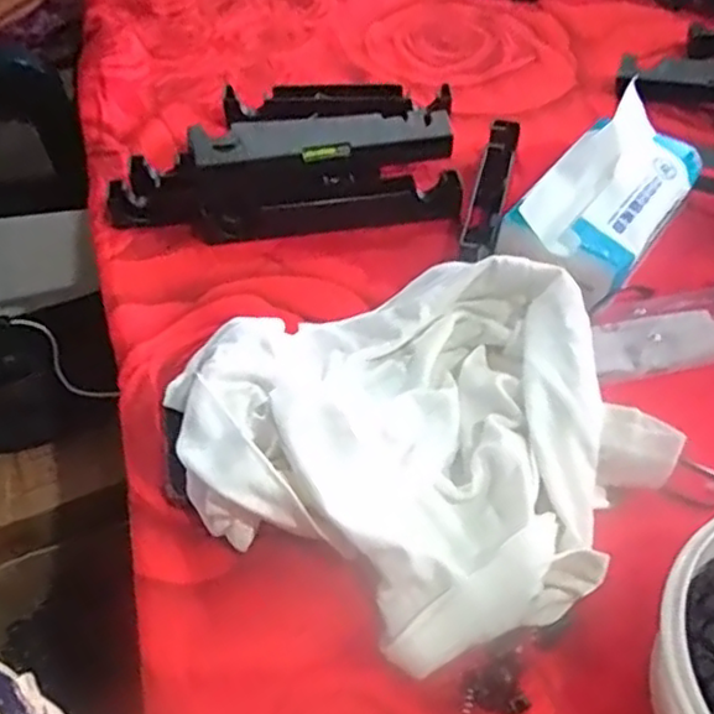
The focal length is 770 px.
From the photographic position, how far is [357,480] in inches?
16.09

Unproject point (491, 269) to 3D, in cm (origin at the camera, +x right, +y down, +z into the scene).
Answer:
(8.8, -5.7, 49.9)

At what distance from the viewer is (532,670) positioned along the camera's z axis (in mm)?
382

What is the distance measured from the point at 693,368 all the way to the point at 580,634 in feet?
0.656

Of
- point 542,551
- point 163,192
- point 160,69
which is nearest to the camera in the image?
point 542,551

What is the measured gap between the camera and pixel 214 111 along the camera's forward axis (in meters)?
0.680

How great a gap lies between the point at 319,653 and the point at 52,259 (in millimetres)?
926

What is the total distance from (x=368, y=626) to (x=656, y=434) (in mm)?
190

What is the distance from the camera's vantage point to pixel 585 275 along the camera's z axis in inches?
20.03

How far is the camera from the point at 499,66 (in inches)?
29.42

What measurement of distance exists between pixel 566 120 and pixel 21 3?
53.3cm

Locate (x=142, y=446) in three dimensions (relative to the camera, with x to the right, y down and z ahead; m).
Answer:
(-0.126, 0.053, 0.460)

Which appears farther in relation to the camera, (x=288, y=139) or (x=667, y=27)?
(x=667, y=27)

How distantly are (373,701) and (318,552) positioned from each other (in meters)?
0.083

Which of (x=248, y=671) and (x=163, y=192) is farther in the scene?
(x=163, y=192)

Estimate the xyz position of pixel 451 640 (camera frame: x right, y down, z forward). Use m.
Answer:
(0.047, 0.140, 0.377)

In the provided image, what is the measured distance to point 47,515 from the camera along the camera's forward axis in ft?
2.498

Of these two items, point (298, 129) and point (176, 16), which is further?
point (176, 16)

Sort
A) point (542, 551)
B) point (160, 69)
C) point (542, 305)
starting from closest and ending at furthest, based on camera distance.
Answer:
point (542, 551) < point (542, 305) < point (160, 69)

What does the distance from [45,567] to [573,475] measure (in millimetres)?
558

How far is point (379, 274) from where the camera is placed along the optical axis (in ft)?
1.896

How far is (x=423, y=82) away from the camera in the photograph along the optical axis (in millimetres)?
737

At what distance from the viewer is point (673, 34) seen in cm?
77.0
